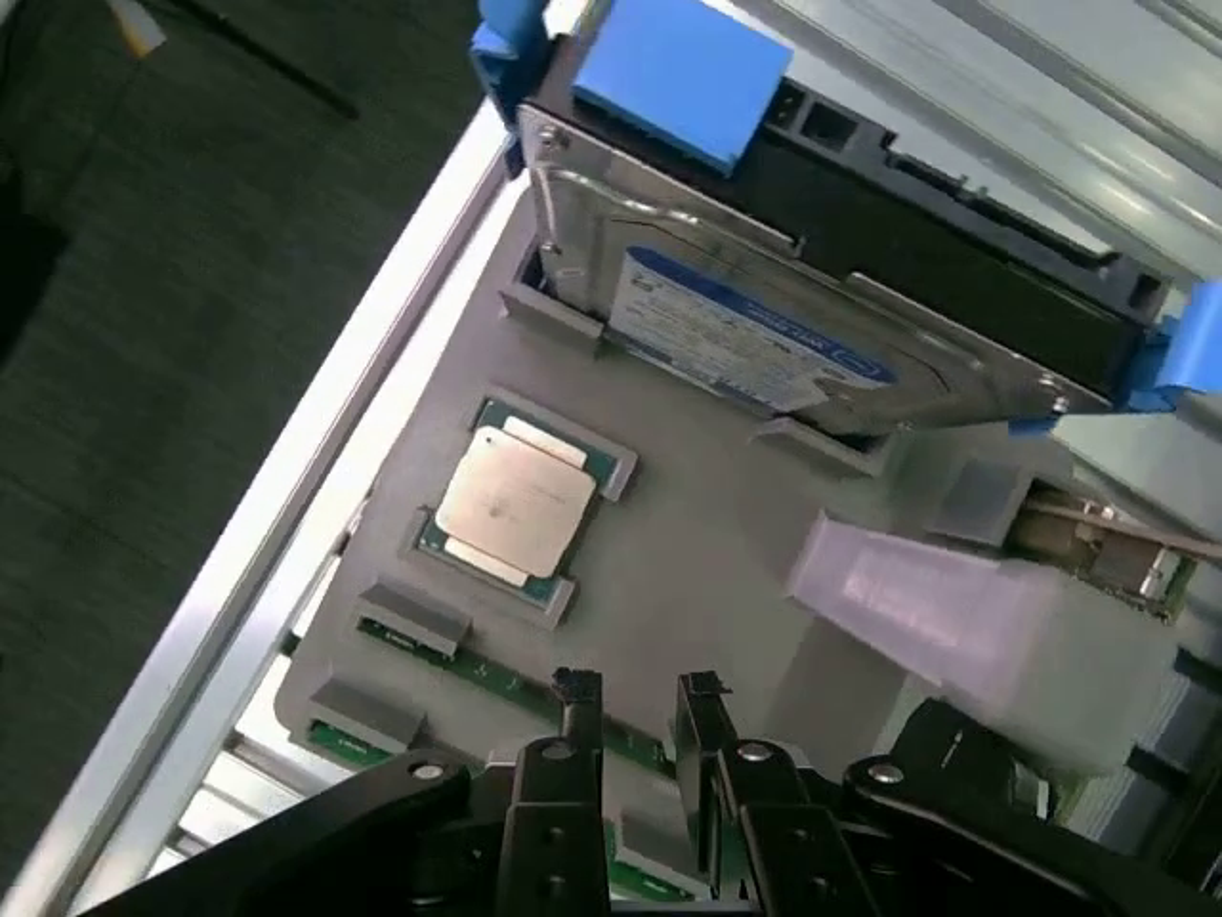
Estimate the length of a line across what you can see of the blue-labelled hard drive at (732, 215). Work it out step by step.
Actual span ≈ 10.2 cm
Edge pixels: (511, 82), (1060, 414)
Span in the image = √((1060 - 511)² + (414 - 82)²) = 642 px
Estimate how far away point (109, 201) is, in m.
1.090
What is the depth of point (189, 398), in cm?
109.1
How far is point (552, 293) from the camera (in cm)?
22.2
